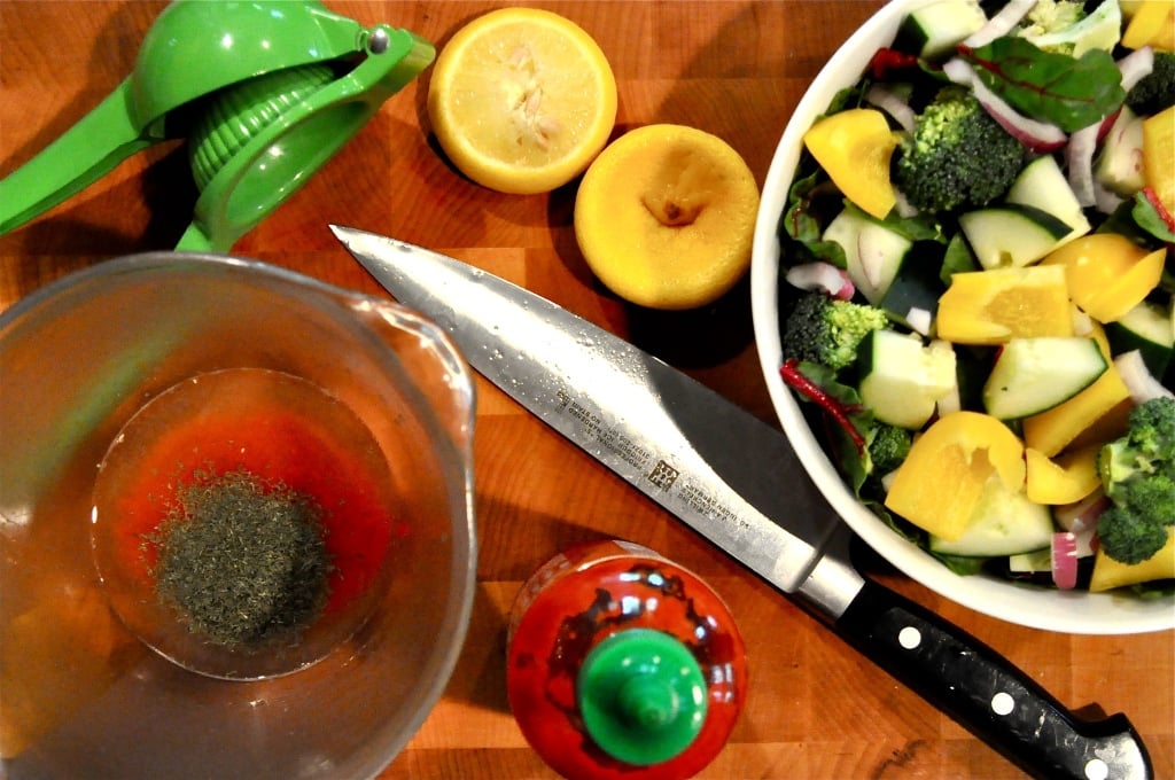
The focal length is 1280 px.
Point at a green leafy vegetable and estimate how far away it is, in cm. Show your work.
Pixel: (1049, 82)
Edge pixels: (962, 55), (1121, 101)
Size in pixels = √((1121 - 962)² + (101 - 55)²) = 166 px
Real size ≈ 4.8 cm
Distance from the camera = focal length × real size / size in pixels = 1280 × 4.8 / 166 = 37.0 cm
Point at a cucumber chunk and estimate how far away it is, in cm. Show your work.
Pixel: (1000, 525)
Edge pixels: (930, 546), (1050, 513)
Size in pixels = √((1050 - 930)² + (546 - 513)²) = 124 px
Real size ≈ 3.8 cm
Distance from the camera = focal length × real size / size in pixels = 1280 × 3.8 / 124 = 39.2 cm
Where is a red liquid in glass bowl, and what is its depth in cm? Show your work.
Pixel: (262, 452)
Edge pixels: (91, 528), (391, 485)
Size in pixels = √((391 - 91)² + (528 - 485)²) = 303 px
Real size ≈ 9.7 cm
Distance from the camera = focal length × real size / size in pixels = 1280 × 9.7 / 303 = 41.0 cm
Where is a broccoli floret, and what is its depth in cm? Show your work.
Pixel: (956, 155)
Edge pixels: (897, 187), (1002, 130)
Size in pixels = √((1002 - 897)² + (187 - 130)²) = 119 px
Real size ≈ 3.6 cm
Distance from the camera = focal length × real size / size in pixels = 1280 × 3.6 / 119 = 38.7 cm
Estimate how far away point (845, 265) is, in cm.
39.4
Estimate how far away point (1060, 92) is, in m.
0.37
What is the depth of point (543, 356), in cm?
43.6
